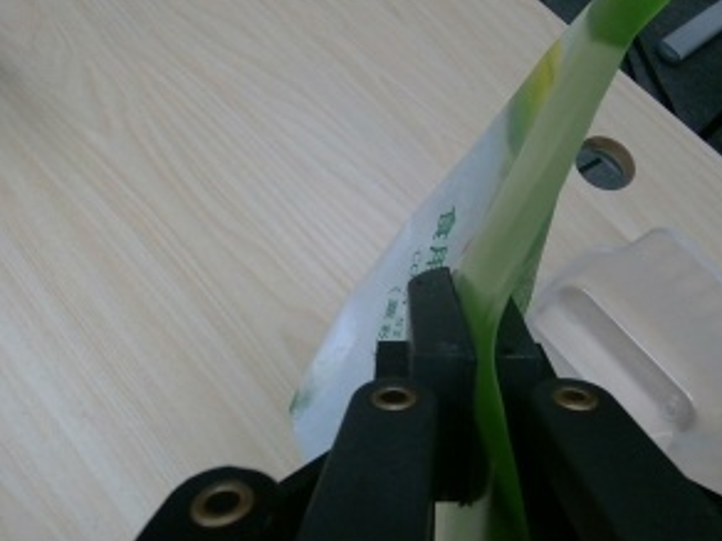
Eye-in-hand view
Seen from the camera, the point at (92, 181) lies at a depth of 15 in.
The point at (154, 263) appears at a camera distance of 14 in.
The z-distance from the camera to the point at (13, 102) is 16 in.
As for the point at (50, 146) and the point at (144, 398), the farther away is the point at (50, 146).
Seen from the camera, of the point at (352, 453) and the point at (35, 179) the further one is the point at (35, 179).
